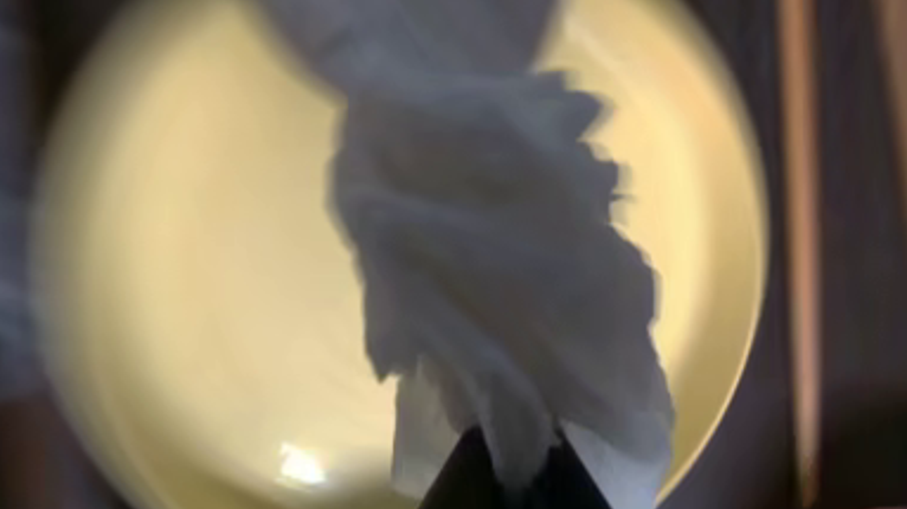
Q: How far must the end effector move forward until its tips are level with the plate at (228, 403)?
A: 0.096 m
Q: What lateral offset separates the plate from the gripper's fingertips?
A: left by 0.077 m
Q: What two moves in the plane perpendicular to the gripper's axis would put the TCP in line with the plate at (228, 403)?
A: left by 0.077 m / down by 0.074 m
